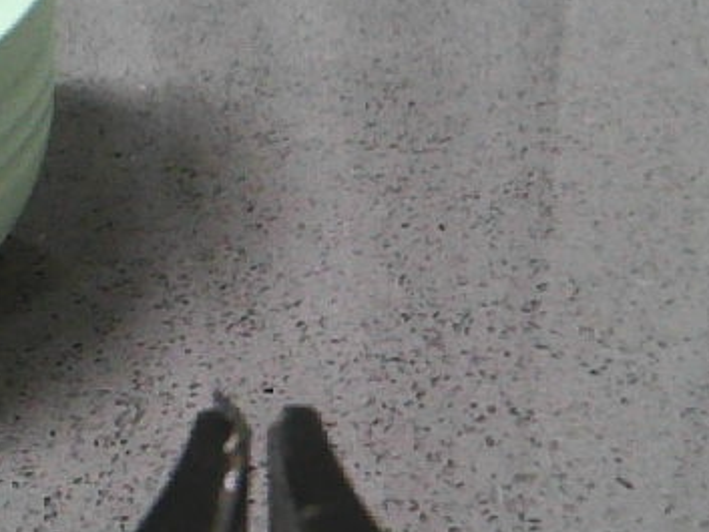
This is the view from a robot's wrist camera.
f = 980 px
[request] the camera and the point at [17, 474] less than 60 cm apart?
[reply] Yes.
[request] whats closer to the camera the point at [434, 512] or the point at [402, 352]
[reply] The point at [434, 512] is closer to the camera.
[request] Work out how far the point at [402, 352] is from the point at [171, 392]. Give it in centimetres.
[reply] roughly 6.4 cm
[request] From where this photo was taken, how far away is the point at [424, 223] in centimetres?
[reply] Maybe 31.6 cm.
[request] Where along the depth axis is the point at [171, 392], counting from the camera in centimetres?
[reply] Its depth is about 26.3 cm.
